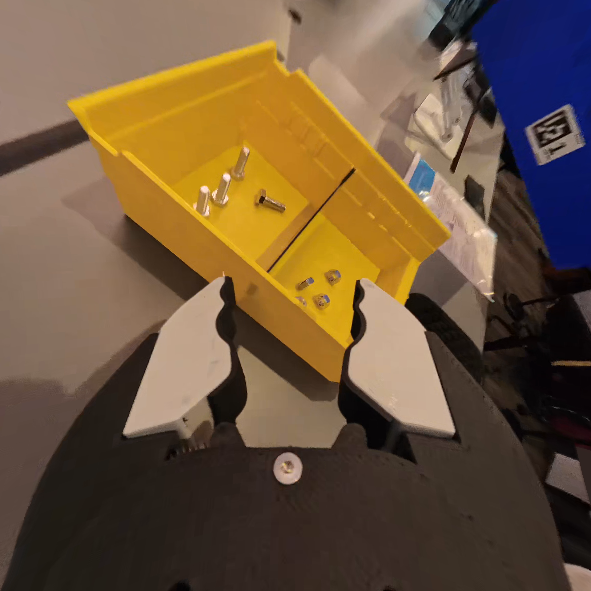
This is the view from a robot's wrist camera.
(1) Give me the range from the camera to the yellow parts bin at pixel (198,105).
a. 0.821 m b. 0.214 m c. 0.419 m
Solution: b.
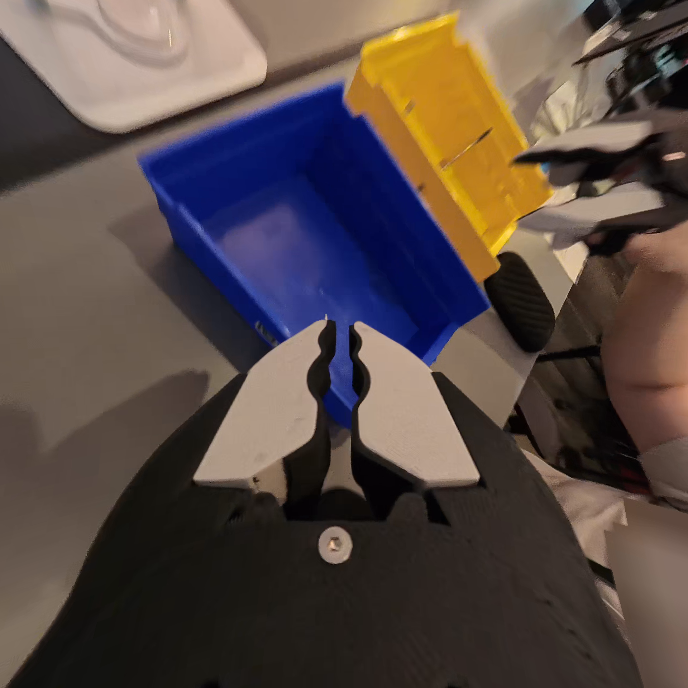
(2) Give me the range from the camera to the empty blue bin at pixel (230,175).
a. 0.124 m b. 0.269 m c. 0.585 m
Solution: b.
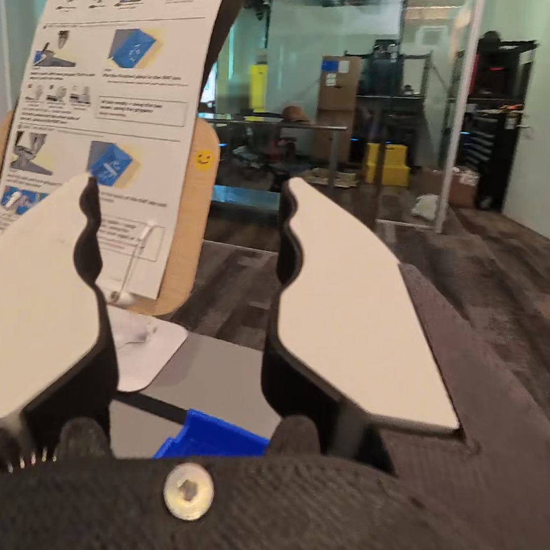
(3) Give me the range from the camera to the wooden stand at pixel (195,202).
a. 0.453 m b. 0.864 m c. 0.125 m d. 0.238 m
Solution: a.
